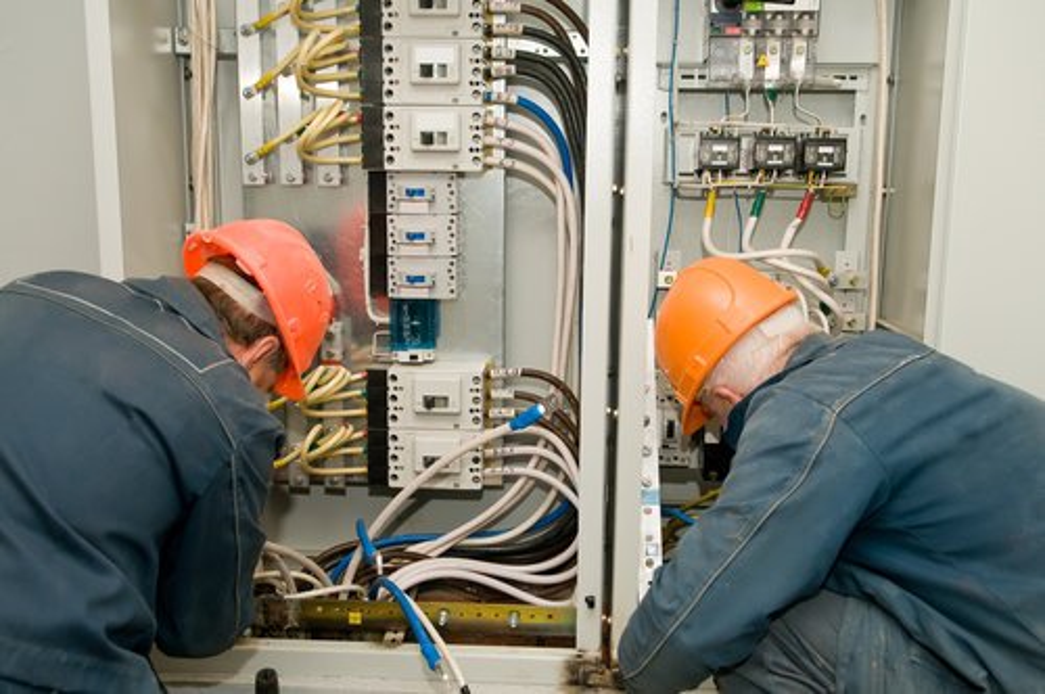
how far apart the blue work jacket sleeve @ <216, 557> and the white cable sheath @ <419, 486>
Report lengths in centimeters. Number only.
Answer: 71.2
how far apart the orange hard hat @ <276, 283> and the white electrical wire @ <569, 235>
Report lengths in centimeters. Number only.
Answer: 79.6
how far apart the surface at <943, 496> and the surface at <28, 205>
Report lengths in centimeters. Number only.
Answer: 175.6
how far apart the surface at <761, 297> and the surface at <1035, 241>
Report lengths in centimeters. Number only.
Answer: 57.2
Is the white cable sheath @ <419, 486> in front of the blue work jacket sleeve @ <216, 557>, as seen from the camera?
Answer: No
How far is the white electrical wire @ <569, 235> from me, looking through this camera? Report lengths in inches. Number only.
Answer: 90.2
